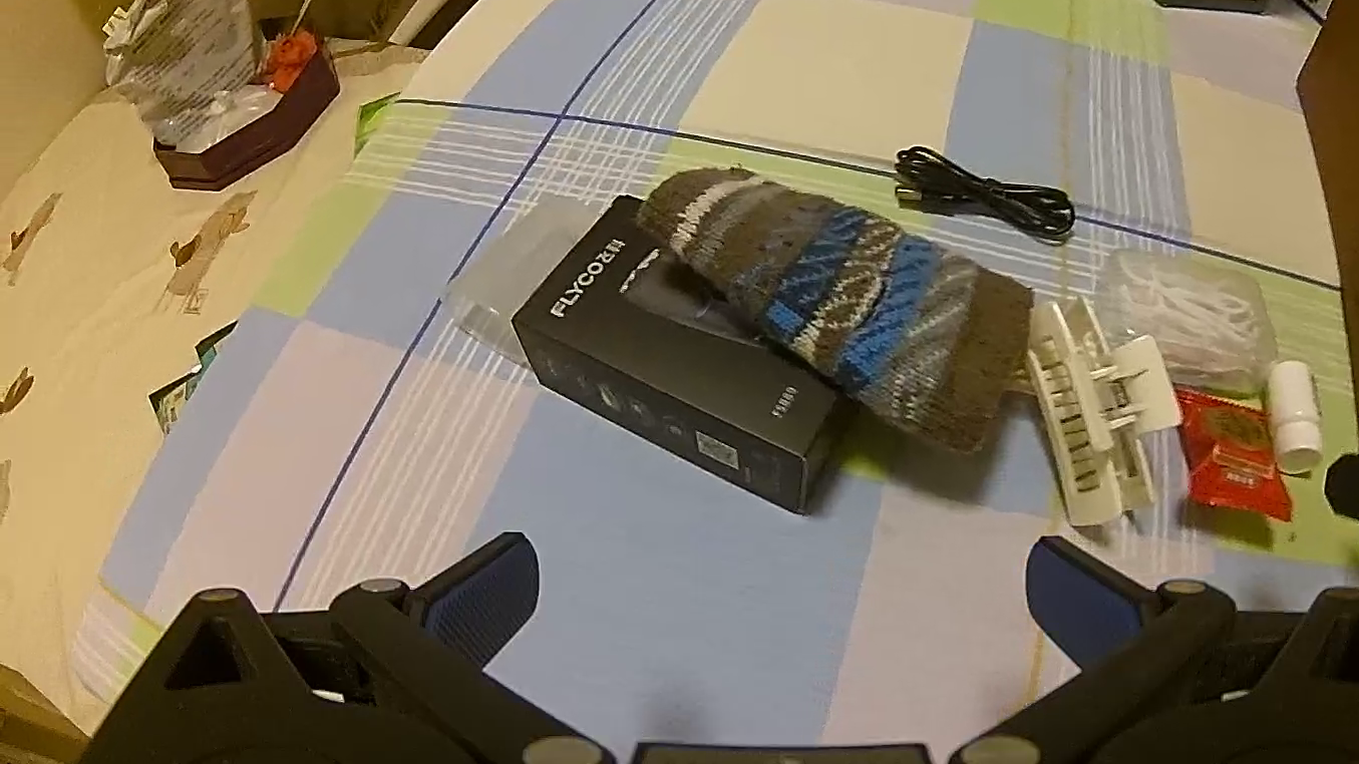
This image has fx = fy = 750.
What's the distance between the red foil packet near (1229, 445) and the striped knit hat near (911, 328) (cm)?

Around 14.0 cm.

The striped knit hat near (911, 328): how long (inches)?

Roughly 5.5 in.

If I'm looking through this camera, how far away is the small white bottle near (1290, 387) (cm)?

I'd say 28.3 cm.

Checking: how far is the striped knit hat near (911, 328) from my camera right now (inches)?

The depth is 9.9 in.

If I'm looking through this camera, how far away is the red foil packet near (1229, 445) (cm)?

The red foil packet near (1229, 445) sits about 25.7 cm away.

